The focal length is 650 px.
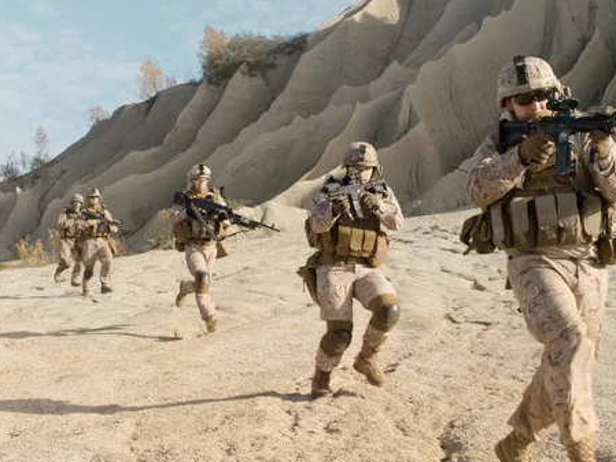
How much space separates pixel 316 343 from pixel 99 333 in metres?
2.57

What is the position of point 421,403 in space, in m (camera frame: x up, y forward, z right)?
(-1.05, 3.95, 0.69)

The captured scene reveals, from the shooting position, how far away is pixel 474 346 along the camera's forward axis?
539 centimetres

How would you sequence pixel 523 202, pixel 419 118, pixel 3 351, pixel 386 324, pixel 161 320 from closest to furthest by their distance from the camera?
1. pixel 523 202
2. pixel 386 324
3. pixel 3 351
4. pixel 161 320
5. pixel 419 118

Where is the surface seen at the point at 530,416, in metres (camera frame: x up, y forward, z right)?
(-0.78, 2.75, 0.94)

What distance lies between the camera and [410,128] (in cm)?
1973

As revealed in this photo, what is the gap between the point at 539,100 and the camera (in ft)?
10.1

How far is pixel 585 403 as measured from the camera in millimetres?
2476

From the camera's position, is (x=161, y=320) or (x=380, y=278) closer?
(x=380, y=278)

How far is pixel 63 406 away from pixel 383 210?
250 centimetres

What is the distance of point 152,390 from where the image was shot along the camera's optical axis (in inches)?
182

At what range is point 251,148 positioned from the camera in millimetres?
23081

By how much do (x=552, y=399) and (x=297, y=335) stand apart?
398cm

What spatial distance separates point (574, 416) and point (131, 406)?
286cm

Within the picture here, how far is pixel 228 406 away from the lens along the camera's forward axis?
4063 mm

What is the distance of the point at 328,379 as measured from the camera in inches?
165

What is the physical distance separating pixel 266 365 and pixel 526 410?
9.13 ft

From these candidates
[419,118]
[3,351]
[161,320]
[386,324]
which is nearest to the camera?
[386,324]

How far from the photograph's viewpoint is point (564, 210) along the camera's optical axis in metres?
2.82

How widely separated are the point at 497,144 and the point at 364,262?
5.29 ft

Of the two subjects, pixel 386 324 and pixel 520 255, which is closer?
pixel 520 255

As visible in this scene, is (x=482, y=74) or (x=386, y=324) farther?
(x=482, y=74)

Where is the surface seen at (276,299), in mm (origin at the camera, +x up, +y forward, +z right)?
(-865, 8250, -397)
